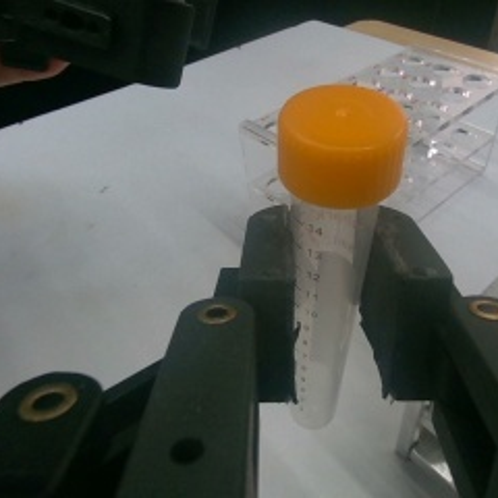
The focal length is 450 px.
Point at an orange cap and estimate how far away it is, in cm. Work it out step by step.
Location: (341, 119)
Edge pixels: (279, 147), (403, 147)
Apparent size = 403 - 279 = 124 px
Physical size ≈ 1.8 cm
Distance from the camera = focal length × physical size / apparent size = 450 × 1.8 / 124 = 6.5 cm
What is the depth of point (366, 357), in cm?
22.1
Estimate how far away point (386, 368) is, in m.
0.083
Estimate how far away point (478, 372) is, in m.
0.062
